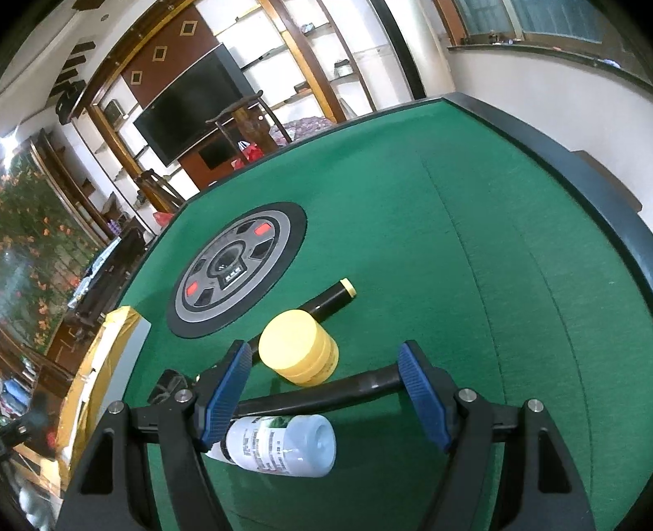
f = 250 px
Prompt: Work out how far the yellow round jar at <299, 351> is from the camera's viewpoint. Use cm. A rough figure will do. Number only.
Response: 13

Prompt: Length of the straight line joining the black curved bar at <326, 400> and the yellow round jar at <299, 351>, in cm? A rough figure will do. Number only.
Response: 3

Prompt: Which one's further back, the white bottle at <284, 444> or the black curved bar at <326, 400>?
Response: black curved bar

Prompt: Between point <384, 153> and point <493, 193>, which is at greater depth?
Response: point <384, 153>

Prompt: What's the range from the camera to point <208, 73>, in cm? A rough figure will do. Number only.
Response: 148

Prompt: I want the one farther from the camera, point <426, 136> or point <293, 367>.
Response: point <426, 136>

